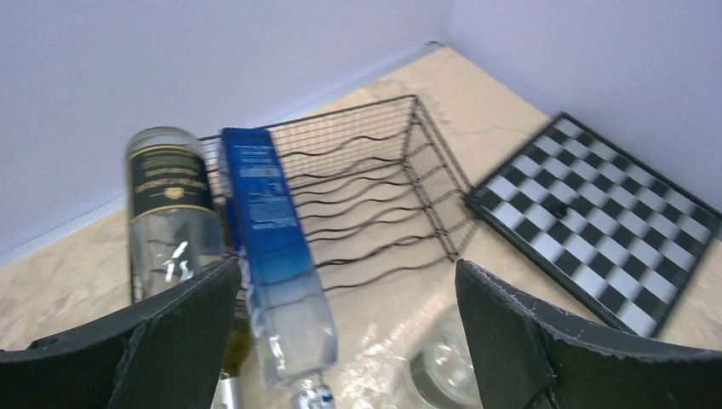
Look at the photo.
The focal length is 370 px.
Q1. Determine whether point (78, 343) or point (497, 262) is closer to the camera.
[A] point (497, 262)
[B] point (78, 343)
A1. [B] point (78, 343)

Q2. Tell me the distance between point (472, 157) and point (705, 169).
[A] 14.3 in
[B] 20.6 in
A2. [A] 14.3 in

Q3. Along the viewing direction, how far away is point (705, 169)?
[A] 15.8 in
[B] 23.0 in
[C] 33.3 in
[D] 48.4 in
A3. [B] 23.0 in

